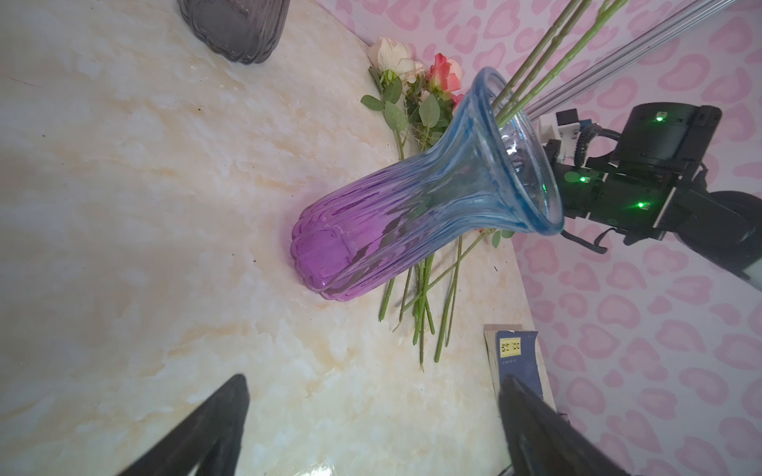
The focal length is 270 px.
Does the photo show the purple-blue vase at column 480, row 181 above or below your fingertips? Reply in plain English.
In the photo, the purple-blue vase at column 480, row 181 is above the fingertips.
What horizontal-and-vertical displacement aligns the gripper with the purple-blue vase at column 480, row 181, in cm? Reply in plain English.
The in-plane displacement between the gripper axis and the purple-blue vase at column 480, row 181 amounts to 6.0 cm to the right and 4.9 cm up.
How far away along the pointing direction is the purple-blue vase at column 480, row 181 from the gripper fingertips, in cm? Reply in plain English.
The approach depth from the fingertips to the purple-blue vase at column 480, row 181 is about 7.8 cm.
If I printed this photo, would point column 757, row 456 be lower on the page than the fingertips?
Yes.
